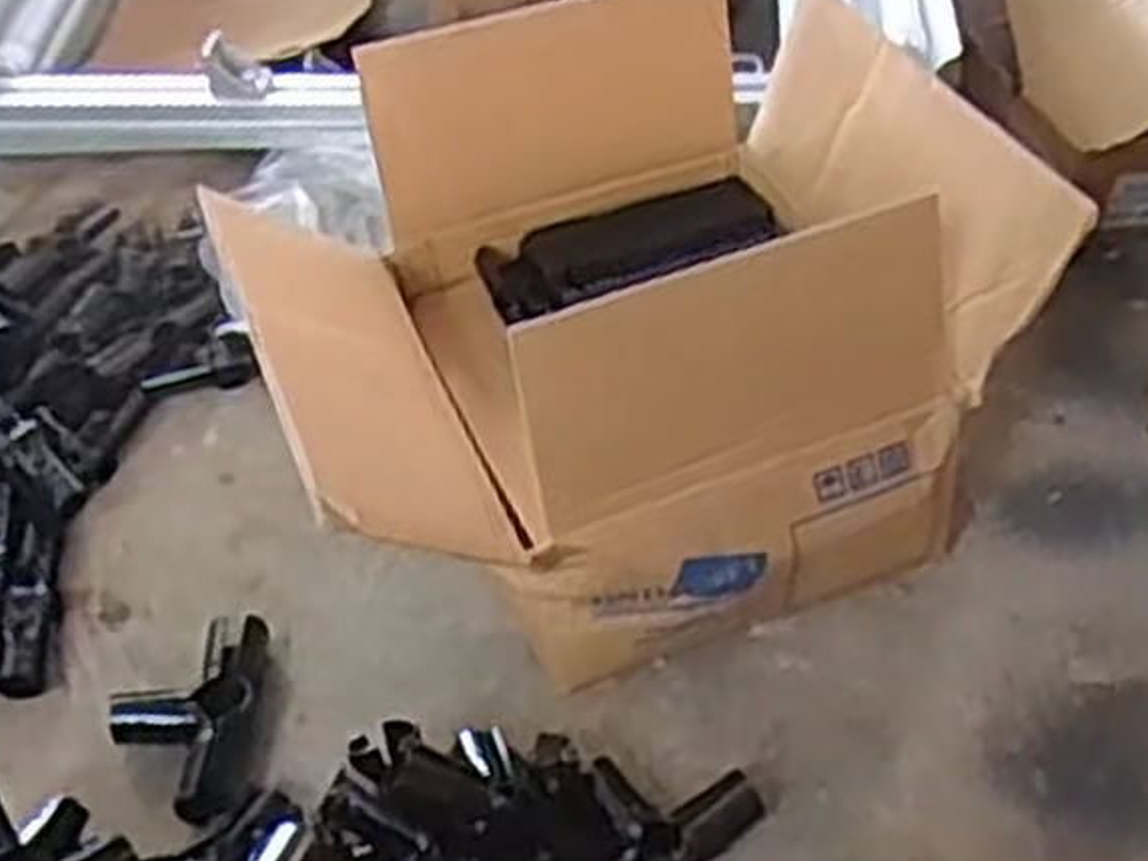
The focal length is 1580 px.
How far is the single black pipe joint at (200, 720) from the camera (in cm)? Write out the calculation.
Edges: (211, 621), (210, 821)
True size ≈ 11.9 cm
Apparent size = √((211 - 210)² + (821 - 621)²) = 200 px
Depth = focal length × true size / apparent size = 1580 × 11.9 / 200 = 94.0 cm
